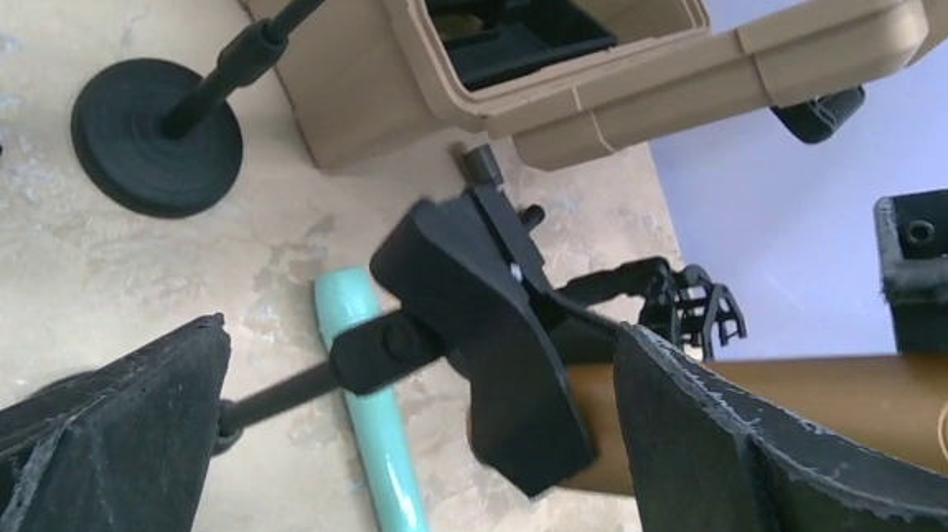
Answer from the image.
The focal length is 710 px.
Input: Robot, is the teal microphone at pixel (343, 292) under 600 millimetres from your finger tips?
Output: yes
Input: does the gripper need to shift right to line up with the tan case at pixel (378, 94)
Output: no
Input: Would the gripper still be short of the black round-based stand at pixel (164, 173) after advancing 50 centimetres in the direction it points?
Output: no
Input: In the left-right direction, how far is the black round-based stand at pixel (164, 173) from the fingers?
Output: Probably 180 millimetres to the left.
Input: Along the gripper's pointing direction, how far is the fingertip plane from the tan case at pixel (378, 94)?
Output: 296 millimetres along the approach axis.
